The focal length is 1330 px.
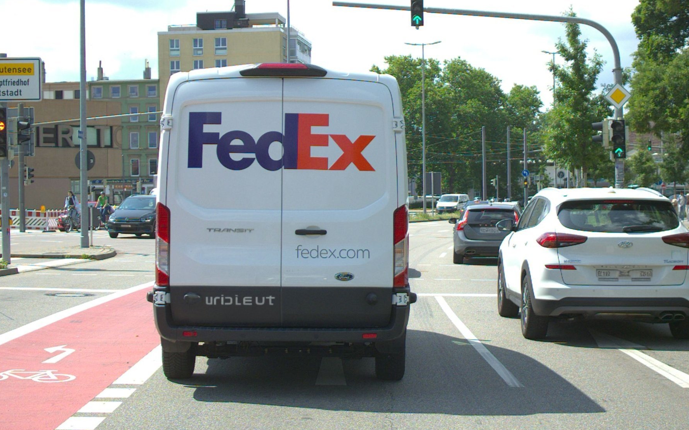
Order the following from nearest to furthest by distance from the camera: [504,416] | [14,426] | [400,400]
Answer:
1. [14,426]
2. [504,416]
3. [400,400]

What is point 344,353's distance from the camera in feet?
35.6

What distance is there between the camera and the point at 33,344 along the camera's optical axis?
13593mm

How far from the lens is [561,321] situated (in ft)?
45.2

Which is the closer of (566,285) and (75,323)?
(566,285)

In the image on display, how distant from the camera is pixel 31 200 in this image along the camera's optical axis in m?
78.4

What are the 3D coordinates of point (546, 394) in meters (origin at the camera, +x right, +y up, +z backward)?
(1.57, -1.39, -10.36)

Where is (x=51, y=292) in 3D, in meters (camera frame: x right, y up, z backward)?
(-4.56, -1.20, -20.65)

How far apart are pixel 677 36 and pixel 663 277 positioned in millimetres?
53479

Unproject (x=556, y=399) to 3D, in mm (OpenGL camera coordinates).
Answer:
(1634, -1411, -10253)

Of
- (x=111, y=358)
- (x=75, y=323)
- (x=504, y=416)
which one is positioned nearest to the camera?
(x=504, y=416)

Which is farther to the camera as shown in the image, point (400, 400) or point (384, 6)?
point (384, 6)

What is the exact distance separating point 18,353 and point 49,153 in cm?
6802

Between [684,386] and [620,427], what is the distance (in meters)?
2.10

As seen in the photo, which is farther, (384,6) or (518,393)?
(384,6)

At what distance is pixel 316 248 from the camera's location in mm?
9948

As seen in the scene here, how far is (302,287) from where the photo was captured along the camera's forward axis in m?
9.77

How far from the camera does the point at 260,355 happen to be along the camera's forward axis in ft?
35.5

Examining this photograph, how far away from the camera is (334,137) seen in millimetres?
9890

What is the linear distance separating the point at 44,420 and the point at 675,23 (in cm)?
6016

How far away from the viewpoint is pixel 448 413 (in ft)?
30.9

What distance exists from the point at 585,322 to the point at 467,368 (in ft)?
8.31

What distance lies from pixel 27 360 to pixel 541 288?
17.6 ft
